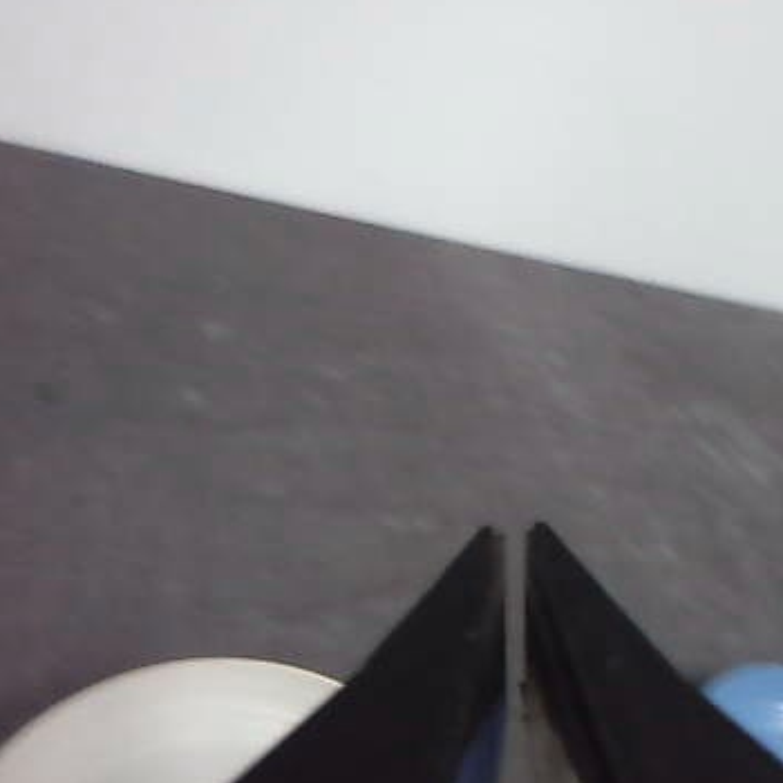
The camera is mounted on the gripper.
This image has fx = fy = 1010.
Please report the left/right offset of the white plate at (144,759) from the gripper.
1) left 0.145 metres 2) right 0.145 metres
1) left 0.145 metres
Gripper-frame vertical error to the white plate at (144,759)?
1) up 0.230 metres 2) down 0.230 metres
2) down 0.230 metres
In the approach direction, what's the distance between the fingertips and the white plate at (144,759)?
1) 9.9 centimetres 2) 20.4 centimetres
2) 20.4 centimetres
